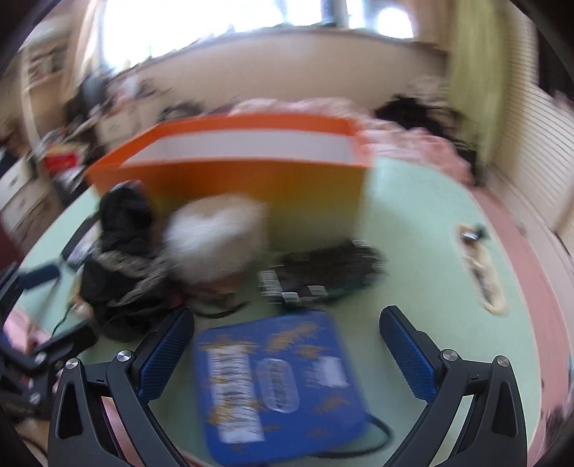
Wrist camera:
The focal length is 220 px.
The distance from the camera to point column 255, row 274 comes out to 14 centimeters.
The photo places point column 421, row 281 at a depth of 13 centimeters.
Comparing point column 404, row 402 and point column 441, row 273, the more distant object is point column 441, row 273.
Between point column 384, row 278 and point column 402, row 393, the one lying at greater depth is point column 384, row 278.
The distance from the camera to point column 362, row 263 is 13 centimeters.
